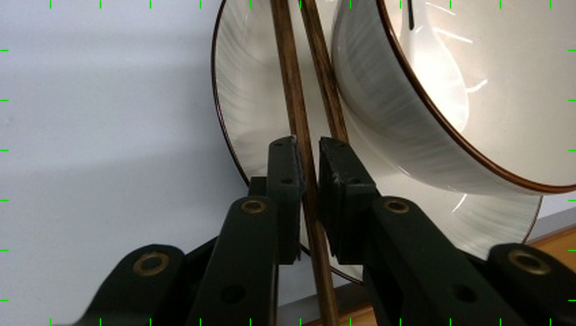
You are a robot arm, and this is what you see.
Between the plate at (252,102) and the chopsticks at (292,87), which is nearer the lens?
The chopsticks.
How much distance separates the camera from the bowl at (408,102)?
8.1 cm.
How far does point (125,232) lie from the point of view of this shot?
11.1 cm.
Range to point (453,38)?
13.8 cm.
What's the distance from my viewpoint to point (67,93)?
11.4 cm.
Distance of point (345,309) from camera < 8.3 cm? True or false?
False.
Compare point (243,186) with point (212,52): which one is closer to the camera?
Point (212,52).
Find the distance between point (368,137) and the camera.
11.0 cm.
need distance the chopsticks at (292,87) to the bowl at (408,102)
4.1 cm.
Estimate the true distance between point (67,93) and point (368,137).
11.8 cm.
